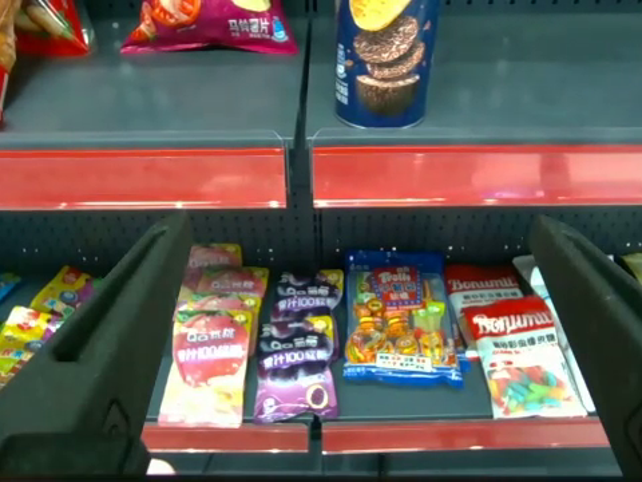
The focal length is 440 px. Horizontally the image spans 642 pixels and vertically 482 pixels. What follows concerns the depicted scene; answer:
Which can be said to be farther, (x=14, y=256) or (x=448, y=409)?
(x=14, y=256)

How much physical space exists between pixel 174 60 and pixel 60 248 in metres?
0.48

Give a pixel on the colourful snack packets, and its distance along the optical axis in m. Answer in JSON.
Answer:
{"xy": [305, 348], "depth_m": 0.621}

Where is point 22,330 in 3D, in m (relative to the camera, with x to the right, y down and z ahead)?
(-0.459, 0.137, 0.676)

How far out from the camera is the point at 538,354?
23.18 inches

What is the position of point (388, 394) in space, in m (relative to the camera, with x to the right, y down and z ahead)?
(0.092, 0.207, 0.580)

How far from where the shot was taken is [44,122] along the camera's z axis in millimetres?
314

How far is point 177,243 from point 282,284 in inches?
23.61

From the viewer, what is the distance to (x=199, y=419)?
560mm

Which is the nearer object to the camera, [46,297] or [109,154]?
[109,154]

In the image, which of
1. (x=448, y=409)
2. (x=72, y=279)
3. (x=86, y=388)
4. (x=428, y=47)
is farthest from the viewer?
(x=72, y=279)

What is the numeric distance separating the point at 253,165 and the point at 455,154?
12.9cm

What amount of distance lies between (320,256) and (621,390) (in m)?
0.67

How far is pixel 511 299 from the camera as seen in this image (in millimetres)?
658

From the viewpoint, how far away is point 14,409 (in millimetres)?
67

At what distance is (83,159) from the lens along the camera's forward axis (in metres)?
0.29

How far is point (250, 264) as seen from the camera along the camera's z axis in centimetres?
76.8

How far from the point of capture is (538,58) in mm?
385
